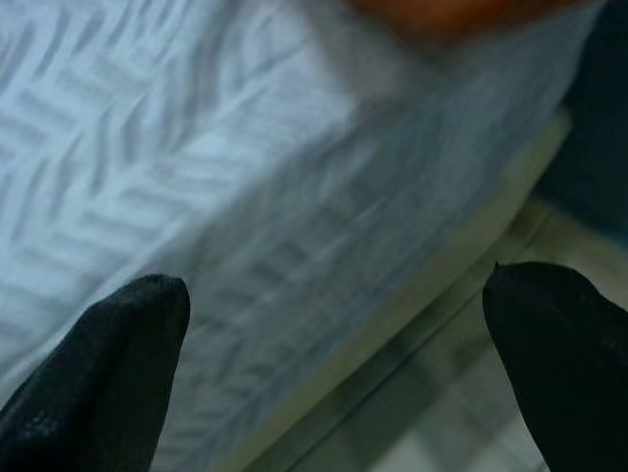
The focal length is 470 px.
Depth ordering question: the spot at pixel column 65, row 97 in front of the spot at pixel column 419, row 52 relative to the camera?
yes
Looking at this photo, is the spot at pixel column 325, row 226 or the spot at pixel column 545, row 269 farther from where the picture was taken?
the spot at pixel column 325, row 226
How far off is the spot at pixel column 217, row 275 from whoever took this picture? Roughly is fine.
7 inches
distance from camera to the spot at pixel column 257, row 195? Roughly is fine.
7 inches
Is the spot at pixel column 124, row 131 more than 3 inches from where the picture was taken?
yes
